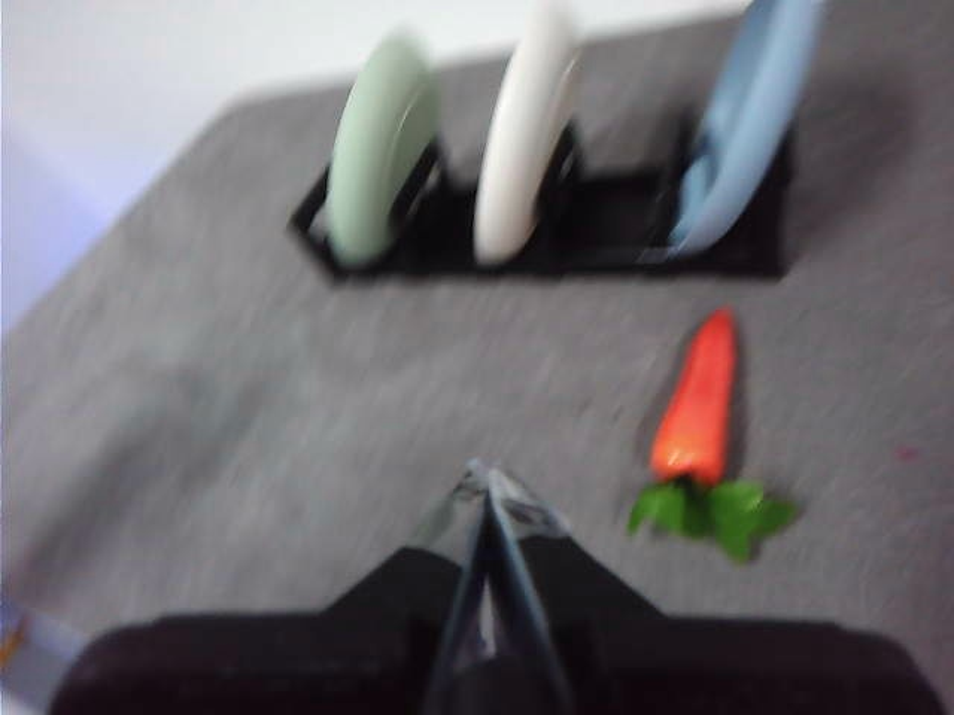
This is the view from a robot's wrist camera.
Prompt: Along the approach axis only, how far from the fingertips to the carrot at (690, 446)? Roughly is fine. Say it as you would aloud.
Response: Twenty-one centimetres.

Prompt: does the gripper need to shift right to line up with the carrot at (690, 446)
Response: Yes.

